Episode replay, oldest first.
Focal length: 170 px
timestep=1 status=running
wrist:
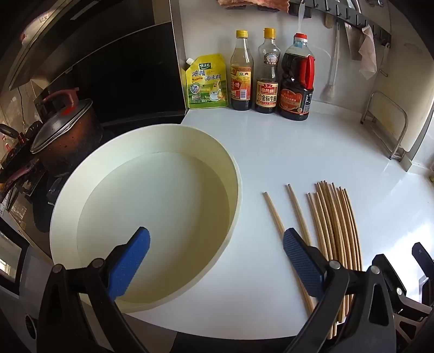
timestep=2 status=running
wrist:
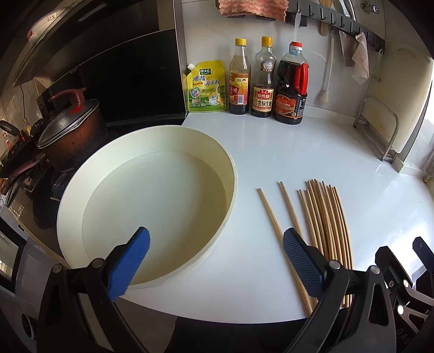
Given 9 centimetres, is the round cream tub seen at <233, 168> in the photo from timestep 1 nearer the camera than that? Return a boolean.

False

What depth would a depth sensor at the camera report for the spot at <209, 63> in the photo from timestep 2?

43.6 centimetres.

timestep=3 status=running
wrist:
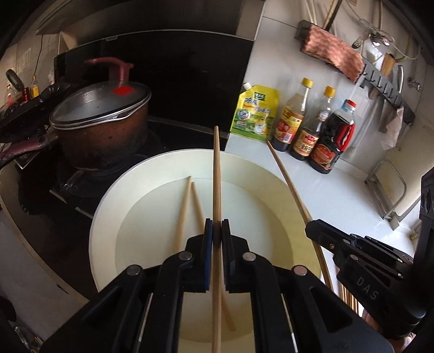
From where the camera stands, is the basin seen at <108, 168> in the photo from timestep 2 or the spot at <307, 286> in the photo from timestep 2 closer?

The spot at <307, 286> in the photo from timestep 2.

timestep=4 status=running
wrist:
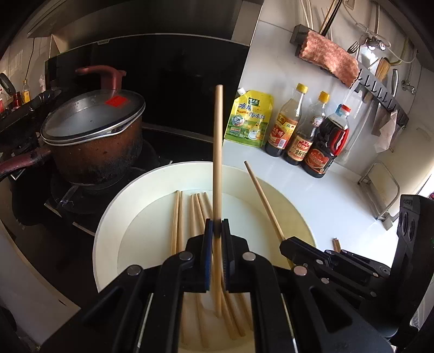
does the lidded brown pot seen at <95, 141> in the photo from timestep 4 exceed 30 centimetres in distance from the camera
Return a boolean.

False

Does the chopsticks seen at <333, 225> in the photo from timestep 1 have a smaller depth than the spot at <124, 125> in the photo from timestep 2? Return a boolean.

True

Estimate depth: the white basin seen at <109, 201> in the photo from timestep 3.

17.4 centimetres.

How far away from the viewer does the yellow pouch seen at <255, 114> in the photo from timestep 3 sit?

47.7 centimetres.

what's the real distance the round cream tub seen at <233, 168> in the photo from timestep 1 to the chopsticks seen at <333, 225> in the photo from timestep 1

18.6 centimetres.

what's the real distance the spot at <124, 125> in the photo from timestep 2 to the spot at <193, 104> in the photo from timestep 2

26.0 centimetres.

